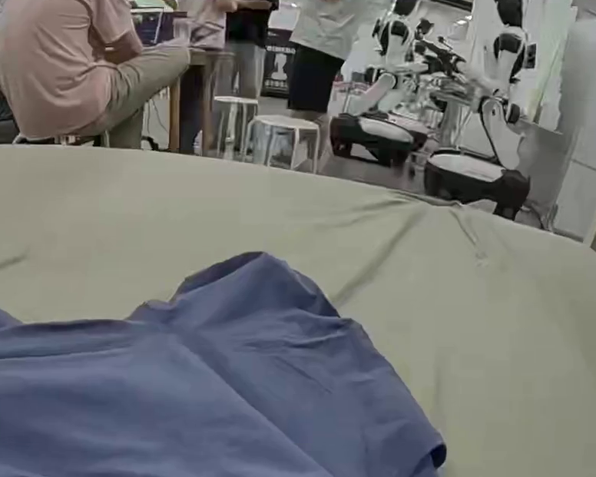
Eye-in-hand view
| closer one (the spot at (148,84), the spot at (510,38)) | the spot at (148,84) |
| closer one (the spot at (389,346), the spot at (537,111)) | the spot at (389,346) |
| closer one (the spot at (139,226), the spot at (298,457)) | the spot at (298,457) |
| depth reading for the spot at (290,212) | 71.9 cm |
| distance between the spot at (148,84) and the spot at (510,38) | 218.3 cm |
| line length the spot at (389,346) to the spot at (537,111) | 333.8 cm |
